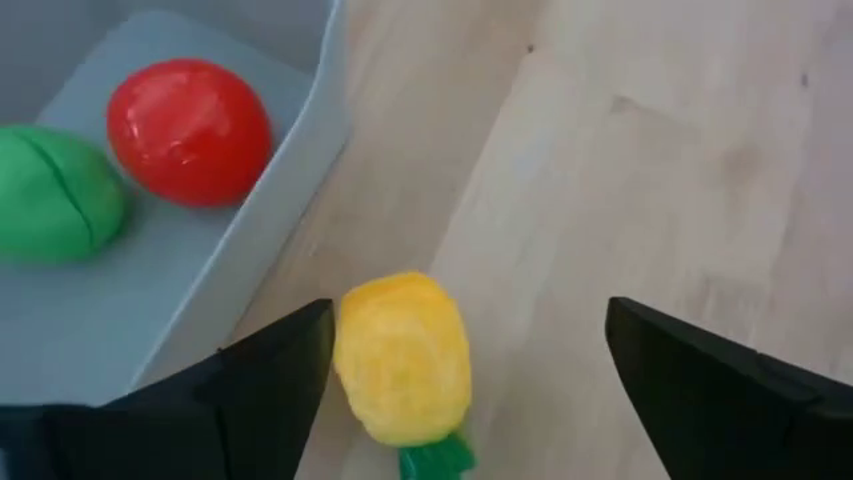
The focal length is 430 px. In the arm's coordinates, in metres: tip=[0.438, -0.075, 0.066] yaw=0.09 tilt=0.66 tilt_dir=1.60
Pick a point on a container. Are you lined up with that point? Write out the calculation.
Container: at (113, 319)
Going straight down, the gripper lands at: (456, 328)
Offset right in the image ≈ -0.133 m
Offset up in the image ≈ 0.006 m
Image right, in the arm's axes = (cos(yaw), sin(yaw)) = (cos(0.09), sin(0.09)) = (0.996, 0.090)
Image up, in the arm's axes = (-sin(yaw), cos(yaw)) = (-0.090, 0.996)
Move = offset right × image right + offset up × image up = -0.133 × (0.996, 0.090) + 0.006 × (-0.090, 0.996) = (-0.133, -0.006) m
Goal = tip + move = (0.438, -0.075) + (-0.133, -0.006) = (0.305, -0.081) m
Distance to move = √((-0.133)² + (-0.006)²) = 0.133 m
Lined up (within 0.02 m)? 0.133 ≥ 0.02, so no
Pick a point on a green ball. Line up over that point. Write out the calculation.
Green ball: at (63, 202)
Going straight down, the gripper lands at: (456, 328)
Offset right in the image ≈ -0.136 m
Offset up in the image ≈ 0.042 m
Image right, in the arm's axes = (cos(yaw), sin(yaw)) = (cos(0.09), sin(0.09)) = (0.996, 0.090)
Image up, in the arm's axes = (-sin(yaw), cos(yaw)) = (-0.090, 0.996)
Move = offset right × image right + offset up × image up = -0.136 × (0.996, 0.090) + 0.042 × (-0.090, 0.996) = (-0.139, 0.030) m
Goal = tip + move = (0.438, -0.075) + (-0.139, 0.030) = (0.299, -0.045) m
Distance to move = √((-0.139)² + 0.030²) = 0.142 m
Lined up to begin with (within 0.02 m)? 0.142 ≥ 0.02, so no
